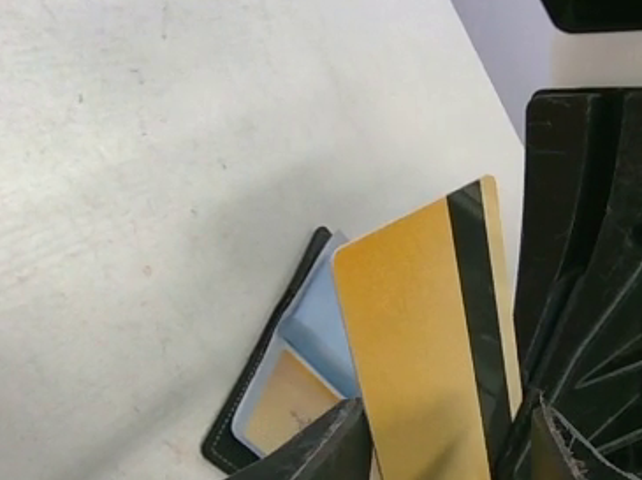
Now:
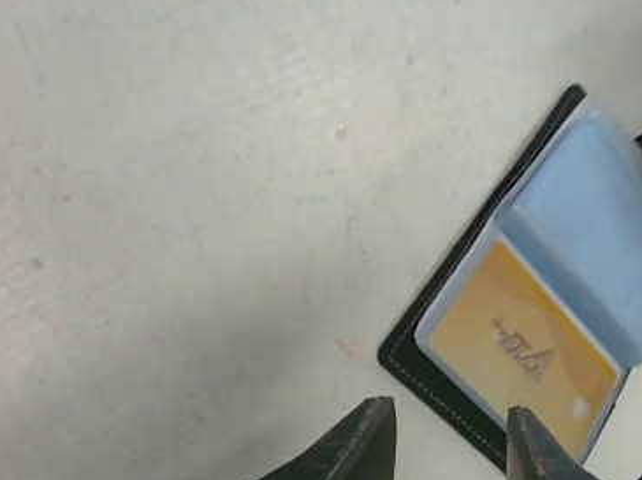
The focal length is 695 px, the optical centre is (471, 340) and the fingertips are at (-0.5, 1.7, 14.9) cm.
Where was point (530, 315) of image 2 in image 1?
[318, 406]
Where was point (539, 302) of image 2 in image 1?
[322, 394]
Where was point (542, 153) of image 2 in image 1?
[307, 279]
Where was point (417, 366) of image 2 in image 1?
[237, 455]
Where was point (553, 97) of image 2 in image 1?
[306, 236]
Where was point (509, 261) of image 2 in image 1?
[295, 364]
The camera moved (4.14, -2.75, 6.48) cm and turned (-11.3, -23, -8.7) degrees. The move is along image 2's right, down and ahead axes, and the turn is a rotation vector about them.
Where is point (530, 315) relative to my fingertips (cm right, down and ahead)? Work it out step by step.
Match in image 1: (318, 406)
Lens distortion: small
With the camera's turn undone = (318, 406) rotated by (11.3, 23, 8.7) degrees = (603, 265)
Parallax in x = 603 - 530 = 73 px
Pixels from centre = 603 - 471 = 132 px
Depth = (focal length · move right - pixels from centre · move ahead) / parallax = (695 · 4.14 - 132 · 6.48) / 73 = (2877.3 - 855.36) / 73 = 2021.94 / 73 = 27.7 cm
Right of the camera = (x - centre x) · depth / focal length = (530 - 471) · 27.7 / 695 = 2.4 cm
Down from the camera = (y - centre y) · depth / focal length = (315 - 340) · 27.7 / 695 = -1.0 cm
From the fingertips = (right, down, depth) - fingertips = (2.4, -1.0, 27.7) - (-0.5, 1.7, 14.9) = (2.9, -2.7, 12.8) cm
Is that point where the fingertips would close? no
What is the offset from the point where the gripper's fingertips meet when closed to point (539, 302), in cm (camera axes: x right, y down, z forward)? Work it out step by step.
Match in image 1: (322, 394)
Lens distortion: small
With the camera's turn undone = (322, 394) rotated by (11.3, 23, 8.7) degrees = (609, 253)
Parallax in x = 609 - 539 = 70 px
Pixels from centre = 609 - 471 = 138 px
Depth = (focal length · move right - pixels from centre · move ahead) / parallax = (695 · 4.14 - 138 · 6.48) / 70 = (2877.3 - 894.24) / 70 = 1983.06 / 70 = 28.3 cm
Right of the camera = (x - centre x) · depth / focal length = (539 - 471) · 28.3 / 695 = 2.8 cm
Down from the camera = (y - centre y) · depth / focal length = (302 - 340) · 28.3 / 695 = -1.5 cm
From the fingertips = (right, down, depth) - fingertips = (2.8, -1.5, 28.3) - (-0.5, 1.7, 14.9) = (3.3, -3.2, 13.4) cm
Is that point where the fingertips would close? no
